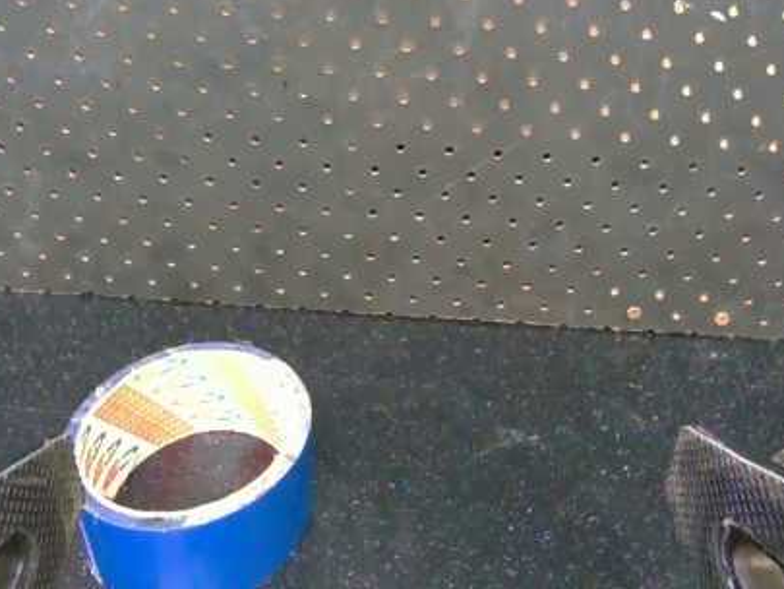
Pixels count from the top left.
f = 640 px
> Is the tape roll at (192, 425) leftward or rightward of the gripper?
left
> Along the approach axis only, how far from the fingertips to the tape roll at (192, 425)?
5.3 inches
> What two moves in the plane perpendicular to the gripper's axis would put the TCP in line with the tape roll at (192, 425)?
3.3 inches to the left, 5.1 inches down
